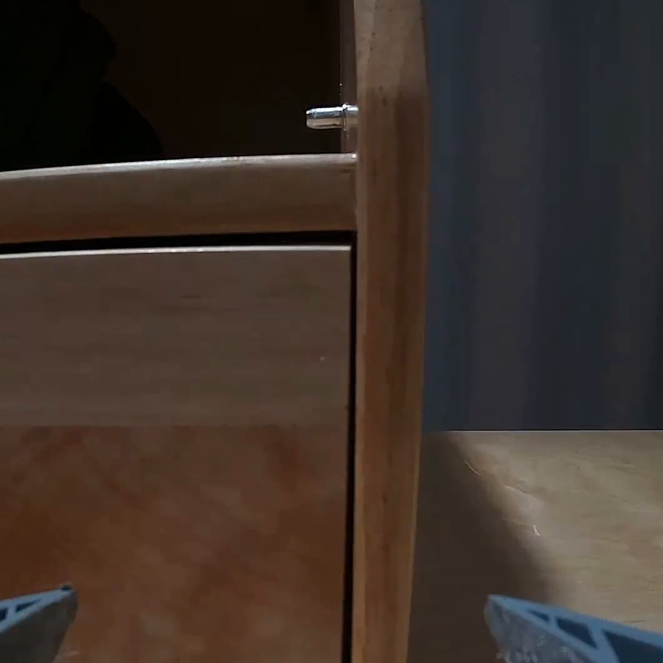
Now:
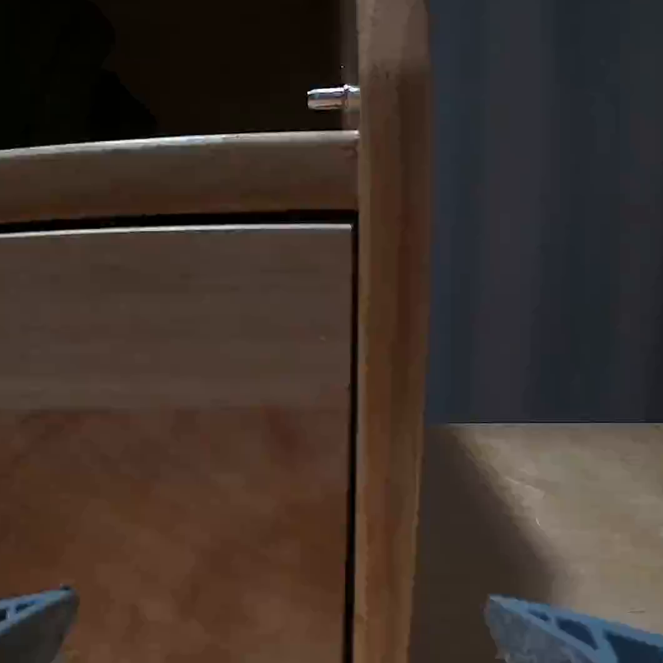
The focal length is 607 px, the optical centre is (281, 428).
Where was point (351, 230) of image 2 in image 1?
[349, 251]
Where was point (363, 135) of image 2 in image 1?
[361, 158]
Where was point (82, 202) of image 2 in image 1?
[83, 223]
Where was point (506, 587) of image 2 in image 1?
[505, 589]
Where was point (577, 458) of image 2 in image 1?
[575, 466]
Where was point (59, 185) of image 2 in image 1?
[61, 206]
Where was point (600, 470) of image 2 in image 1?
[597, 478]
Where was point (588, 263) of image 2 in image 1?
[586, 269]
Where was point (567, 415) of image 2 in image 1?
[565, 421]
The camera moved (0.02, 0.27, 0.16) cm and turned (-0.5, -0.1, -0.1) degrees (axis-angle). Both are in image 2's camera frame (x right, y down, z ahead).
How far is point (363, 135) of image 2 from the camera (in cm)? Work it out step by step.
Match in image 1: (361, 158)
Lens distortion: too large to triangulate
Depth by eye ≈ 11.1 cm
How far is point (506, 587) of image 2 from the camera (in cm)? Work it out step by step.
Match in image 1: (505, 589)
Lens distortion: small
Without the rotation = (505, 589) rotated by (0.5, 0.1, 0.1) degrees = (505, 584)
Shift in y = 584 - 587 = -3 px, too small to triangulate
Depth by eye ≈ 26.8 cm
